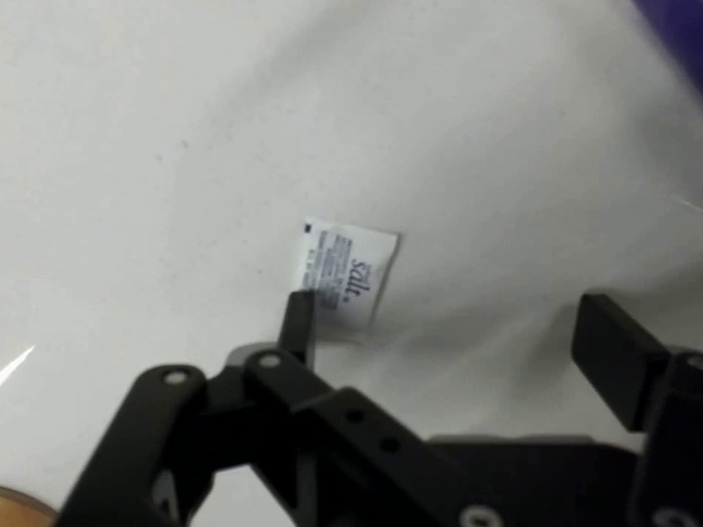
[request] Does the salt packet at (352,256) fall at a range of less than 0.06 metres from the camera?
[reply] Nope.
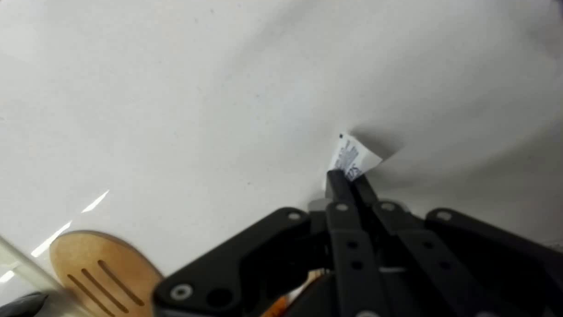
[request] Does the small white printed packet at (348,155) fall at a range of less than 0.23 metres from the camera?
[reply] Yep.
